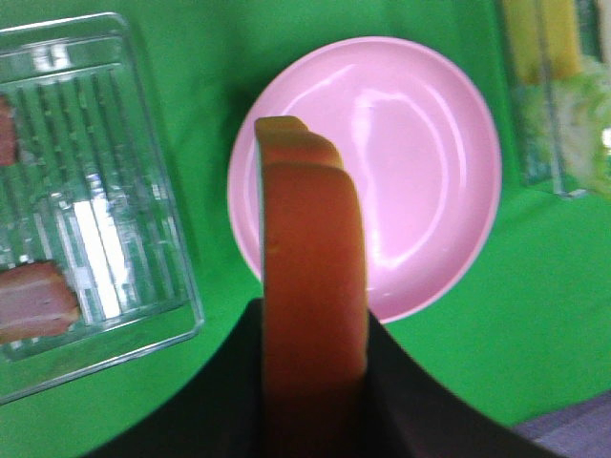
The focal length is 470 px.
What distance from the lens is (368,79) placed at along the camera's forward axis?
1.141ft

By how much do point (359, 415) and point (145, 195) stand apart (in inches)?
10.67

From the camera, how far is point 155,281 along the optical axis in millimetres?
330

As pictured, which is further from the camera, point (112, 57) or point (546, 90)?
point (546, 90)

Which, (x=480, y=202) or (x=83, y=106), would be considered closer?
(x=83, y=106)

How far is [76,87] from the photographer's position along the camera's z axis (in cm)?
30.5

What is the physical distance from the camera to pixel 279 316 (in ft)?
0.260

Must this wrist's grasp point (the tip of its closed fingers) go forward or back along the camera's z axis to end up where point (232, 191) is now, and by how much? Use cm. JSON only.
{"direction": "forward", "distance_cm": 19.2}

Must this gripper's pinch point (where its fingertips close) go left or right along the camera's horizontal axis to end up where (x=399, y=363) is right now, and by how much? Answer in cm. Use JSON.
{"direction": "right", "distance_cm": 1.7}

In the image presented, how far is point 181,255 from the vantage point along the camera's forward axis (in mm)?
332

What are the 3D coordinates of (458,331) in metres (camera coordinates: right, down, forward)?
(0.135, 0.107, 0.413)

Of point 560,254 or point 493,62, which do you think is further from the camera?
point 560,254

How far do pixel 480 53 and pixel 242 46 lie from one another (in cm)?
19.3

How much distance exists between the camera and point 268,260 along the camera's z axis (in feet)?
0.264

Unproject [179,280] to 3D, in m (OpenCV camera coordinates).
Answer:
(-0.088, 0.051, 0.336)

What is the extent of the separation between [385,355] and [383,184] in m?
0.288

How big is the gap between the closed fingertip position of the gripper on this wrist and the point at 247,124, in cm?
21.0

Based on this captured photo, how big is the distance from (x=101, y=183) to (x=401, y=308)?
23.5cm

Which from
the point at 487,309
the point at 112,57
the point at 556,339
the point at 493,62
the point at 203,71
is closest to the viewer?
the point at 112,57

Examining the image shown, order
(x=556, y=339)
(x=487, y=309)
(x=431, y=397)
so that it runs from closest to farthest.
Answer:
(x=431, y=397) → (x=487, y=309) → (x=556, y=339)

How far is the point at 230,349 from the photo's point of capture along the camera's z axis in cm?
9.0

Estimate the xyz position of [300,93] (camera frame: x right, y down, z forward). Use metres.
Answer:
(-0.002, -0.081, 0.333)

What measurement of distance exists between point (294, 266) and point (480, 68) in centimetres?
36.0

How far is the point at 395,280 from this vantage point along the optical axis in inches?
14.86

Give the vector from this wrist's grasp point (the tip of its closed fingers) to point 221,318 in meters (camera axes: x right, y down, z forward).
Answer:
(-0.061, 0.049, 0.227)

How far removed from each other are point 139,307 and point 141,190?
0.082 meters

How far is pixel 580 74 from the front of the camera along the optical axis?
1.050ft
